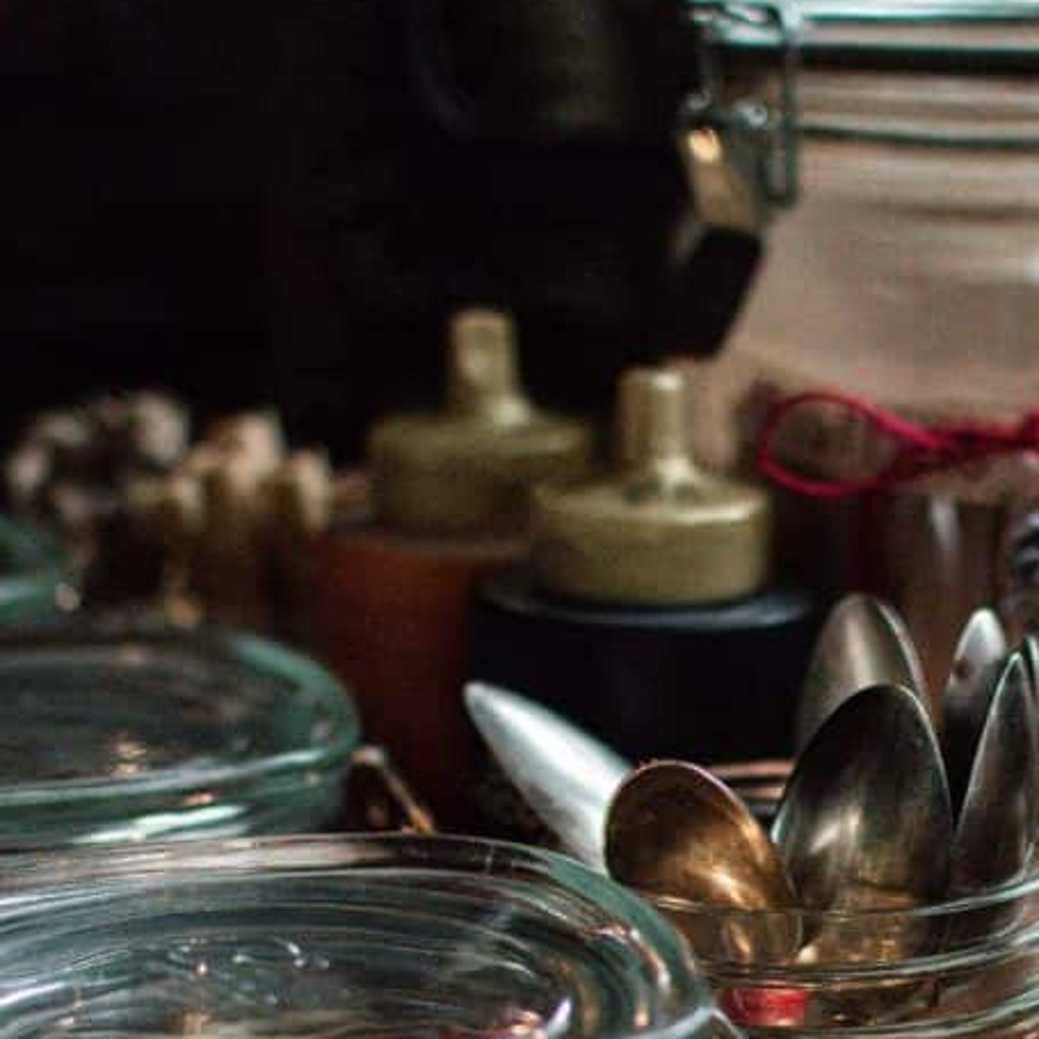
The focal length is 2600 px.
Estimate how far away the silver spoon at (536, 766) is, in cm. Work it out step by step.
Opposite edges: (467, 685), (603, 870)
True size across the view ≈ 5.3 cm
Size in pixels = √((603 − 467)² + (870 − 685)²) = 230 px
Distance from the camera = focal length × true size / size in pixels = 2600 × 5.3 / 230 = 59.9 cm
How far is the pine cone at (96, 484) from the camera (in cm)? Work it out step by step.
Opposite edges: (98, 397), (98, 598)
True size across the view ≈ 8.7 cm
Size in pixels = 598 − 397 = 201 px
Distance from the camera = focal length × true size / size in pixels = 2600 × 8.7 / 201 = 112.5 cm
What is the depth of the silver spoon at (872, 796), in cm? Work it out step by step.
Opposite edges: (871, 686), (869, 909)
True size across the view ≈ 4.6 cm
Size in pixels = √((871 − 869)² + (909 − 686)²) = 223 px
Distance from the camera = focal length × true size / size in pixels = 2600 × 4.6 / 223 = 53.6 cm
